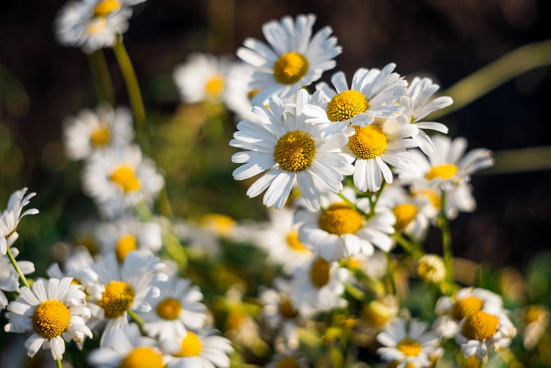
Could you tell me how far apart the yellow disc floret at column 295, row 151 and the blurred yellow flower center at column 340, row 219 really are? Answer in cm. -> I get 3.4 centimetres.
Tell me how far into the scene the daisy flower at column 289, row 155 sits, measured from the camera. Answer in cm. -> Estimated at 23.7 centimetres.
Find the true width of the daisy flower at column 289, row 155. Answer in cm. -> Close to 3.9 centimetres.
Range to the yellow disc floret at column 295, row 151? Answer in cm. -> I'd estimate 23.7 centimetres.
Estimate how far from the lens the blurred yellow flower center at column 340, row 219 is. Answer in cm. -> Close to 25.4 centimetres.
From this photo, how wide is the blurred yellow flower center at column 340, row 219? Answer in cm. -> It's about 1.5 centimetres across.
